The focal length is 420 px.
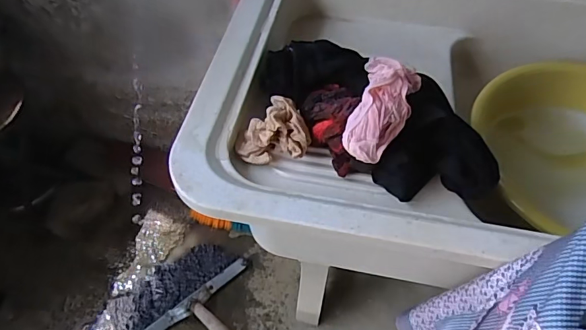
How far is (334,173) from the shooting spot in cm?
54.4

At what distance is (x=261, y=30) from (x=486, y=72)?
458 millimetres

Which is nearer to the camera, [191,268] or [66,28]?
[66,28]

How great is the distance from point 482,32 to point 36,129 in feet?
4.212

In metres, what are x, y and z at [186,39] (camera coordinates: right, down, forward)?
(-0.262, -0.308, 1.042)

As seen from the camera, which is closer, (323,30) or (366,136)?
(366,136)

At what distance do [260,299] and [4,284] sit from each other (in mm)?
756

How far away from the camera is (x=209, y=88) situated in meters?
0.583

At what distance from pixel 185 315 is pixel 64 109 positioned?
737mm

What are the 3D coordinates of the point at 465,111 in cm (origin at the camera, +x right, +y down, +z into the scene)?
(36.0, -11.1, 88.4)

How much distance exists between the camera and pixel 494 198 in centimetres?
53.9

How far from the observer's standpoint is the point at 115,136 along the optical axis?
1393 mm

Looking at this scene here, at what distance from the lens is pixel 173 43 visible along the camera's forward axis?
105.6cm

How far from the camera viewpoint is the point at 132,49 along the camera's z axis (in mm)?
1102

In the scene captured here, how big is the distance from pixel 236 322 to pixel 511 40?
3.161 feet

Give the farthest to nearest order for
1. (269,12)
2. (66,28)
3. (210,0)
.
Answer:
(66,28), (210,0), (269,12)

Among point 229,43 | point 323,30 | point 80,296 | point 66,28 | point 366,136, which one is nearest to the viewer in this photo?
point 366,136

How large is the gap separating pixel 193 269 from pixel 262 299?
22.4cm

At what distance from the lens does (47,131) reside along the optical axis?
4.405ft

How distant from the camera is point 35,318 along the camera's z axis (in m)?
1.212

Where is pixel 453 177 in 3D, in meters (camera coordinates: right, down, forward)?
(0.193, 0.016, 0.511)

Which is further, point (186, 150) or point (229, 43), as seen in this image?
point (229, 43)

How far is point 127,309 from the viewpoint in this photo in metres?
1.188
